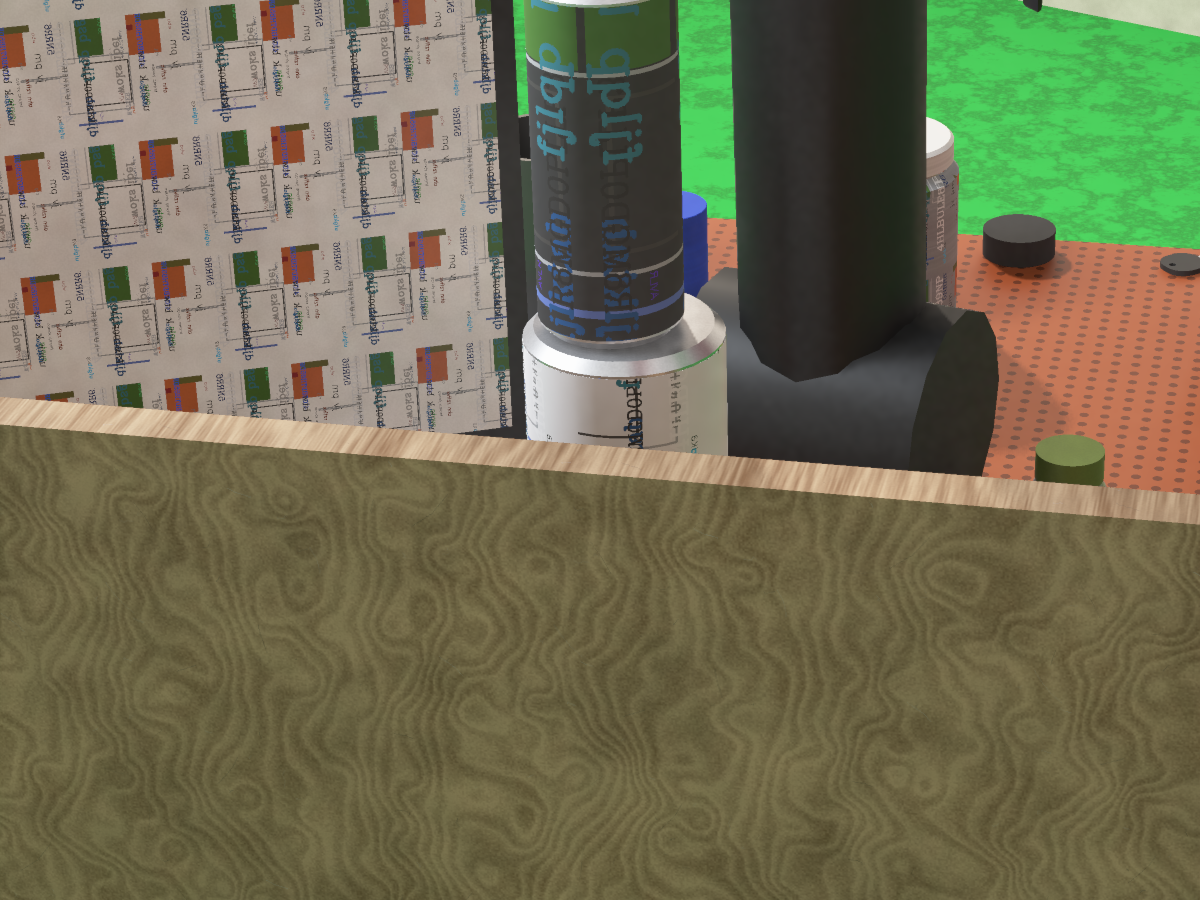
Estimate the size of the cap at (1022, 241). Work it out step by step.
Real size ≈ 4.1 cm
Opposite edges: (983, 241), (1055, 241)
Apparent size = 1055 - 983 = 72 px
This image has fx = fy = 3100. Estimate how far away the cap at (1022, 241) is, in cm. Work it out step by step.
Distance from the camera = focal length × real size / apparent size = 3100 × 4.1 / 72 = 176.5 cm
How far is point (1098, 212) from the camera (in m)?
3.812
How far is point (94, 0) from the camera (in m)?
1.186
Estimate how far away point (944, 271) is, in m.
1.682
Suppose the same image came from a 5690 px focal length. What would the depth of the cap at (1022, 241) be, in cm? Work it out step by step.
Distance from the camera = focal length × real size / apparent size = 5690 × 4.1 / 72 = 324.0 cm
